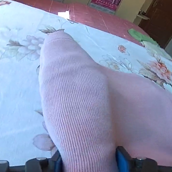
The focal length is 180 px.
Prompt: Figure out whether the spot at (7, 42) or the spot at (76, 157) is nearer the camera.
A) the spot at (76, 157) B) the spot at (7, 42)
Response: A)

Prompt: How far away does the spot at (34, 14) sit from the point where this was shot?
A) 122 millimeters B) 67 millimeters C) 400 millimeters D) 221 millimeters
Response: C)

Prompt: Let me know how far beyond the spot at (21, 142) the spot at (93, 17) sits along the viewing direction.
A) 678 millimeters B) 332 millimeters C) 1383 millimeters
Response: C)

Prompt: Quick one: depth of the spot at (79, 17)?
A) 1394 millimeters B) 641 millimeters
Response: A)

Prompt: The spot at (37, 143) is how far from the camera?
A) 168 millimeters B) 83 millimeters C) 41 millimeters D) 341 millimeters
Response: A)

